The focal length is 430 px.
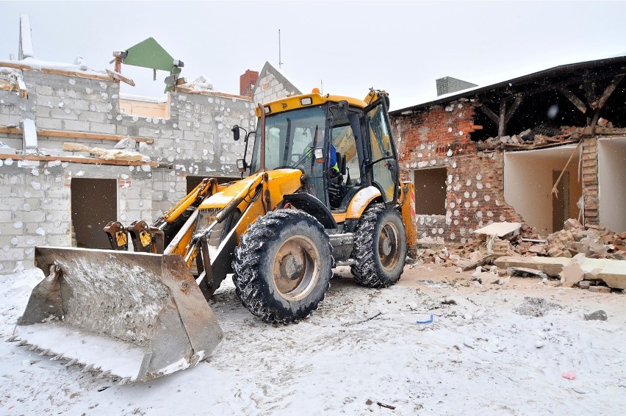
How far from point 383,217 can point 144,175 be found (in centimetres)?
588

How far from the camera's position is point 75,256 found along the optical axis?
432 centimetres

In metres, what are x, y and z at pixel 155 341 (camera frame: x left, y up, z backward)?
(1.16, -0.98, -3.15)

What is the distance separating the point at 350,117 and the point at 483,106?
19.3 ft

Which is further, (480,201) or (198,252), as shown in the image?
(480,201)

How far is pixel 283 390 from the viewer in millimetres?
3070

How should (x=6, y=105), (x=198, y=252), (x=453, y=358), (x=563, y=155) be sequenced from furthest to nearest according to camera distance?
(x=563, y=155), (x=6, y=105), (x=198, y=252), (x=453, y=358)

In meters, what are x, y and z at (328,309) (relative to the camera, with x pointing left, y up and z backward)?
(-0.19, -1.24, -5.28)

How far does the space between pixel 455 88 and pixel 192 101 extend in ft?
27.4

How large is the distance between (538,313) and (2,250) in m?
9.14

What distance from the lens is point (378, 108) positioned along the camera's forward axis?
6.77 m

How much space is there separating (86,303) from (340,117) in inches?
141

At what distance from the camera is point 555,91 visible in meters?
10.2

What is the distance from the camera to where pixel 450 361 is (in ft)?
11.5

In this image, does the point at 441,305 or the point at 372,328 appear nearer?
the point at 372,328

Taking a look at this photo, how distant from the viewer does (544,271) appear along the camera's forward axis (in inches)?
274

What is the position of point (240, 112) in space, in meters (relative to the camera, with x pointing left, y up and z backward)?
(1.96, 2.58, -11.64)

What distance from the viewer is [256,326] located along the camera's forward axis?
14.8 feet

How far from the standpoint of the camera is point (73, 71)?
31.1ft

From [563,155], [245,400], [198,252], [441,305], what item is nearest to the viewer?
[245,400]

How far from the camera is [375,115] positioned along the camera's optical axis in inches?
264

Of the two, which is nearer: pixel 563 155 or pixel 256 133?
pixel 256 133

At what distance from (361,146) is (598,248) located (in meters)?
4.56
